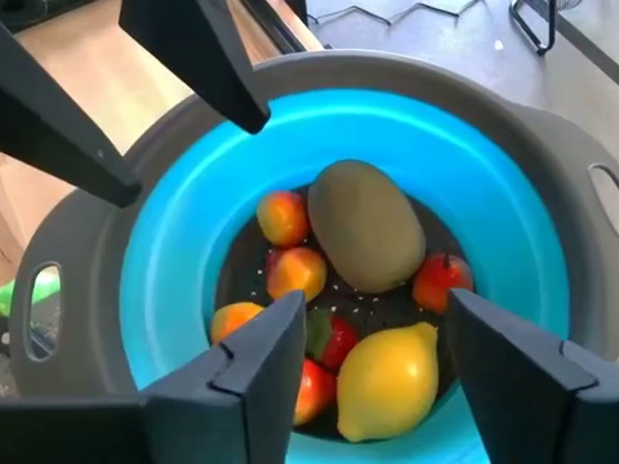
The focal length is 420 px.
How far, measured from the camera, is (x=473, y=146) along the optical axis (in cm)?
19.1

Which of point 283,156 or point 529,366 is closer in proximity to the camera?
point 529,366

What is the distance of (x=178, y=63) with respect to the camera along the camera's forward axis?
0.480ft

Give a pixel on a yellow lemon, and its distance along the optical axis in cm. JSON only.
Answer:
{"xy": [388, 374], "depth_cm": 17.4}

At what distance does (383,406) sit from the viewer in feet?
0.559

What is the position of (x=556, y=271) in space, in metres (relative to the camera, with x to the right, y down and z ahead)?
(0.101, 0.016, 0.163)

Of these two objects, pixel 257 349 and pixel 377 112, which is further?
pixel 377 112

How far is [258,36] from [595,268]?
0.451 metres

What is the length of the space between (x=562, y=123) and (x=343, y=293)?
128 mm

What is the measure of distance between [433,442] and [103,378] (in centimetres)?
12.4

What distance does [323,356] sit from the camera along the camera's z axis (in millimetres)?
197

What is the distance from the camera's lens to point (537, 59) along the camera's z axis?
59.87 inches

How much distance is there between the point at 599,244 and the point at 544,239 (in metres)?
0.024

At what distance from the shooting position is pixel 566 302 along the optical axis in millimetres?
155

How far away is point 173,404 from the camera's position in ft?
0.131

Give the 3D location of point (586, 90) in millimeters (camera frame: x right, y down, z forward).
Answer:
(1023, -523, 1452)

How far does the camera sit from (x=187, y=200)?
200 mm

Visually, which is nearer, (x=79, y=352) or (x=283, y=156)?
(x=79, y=352)
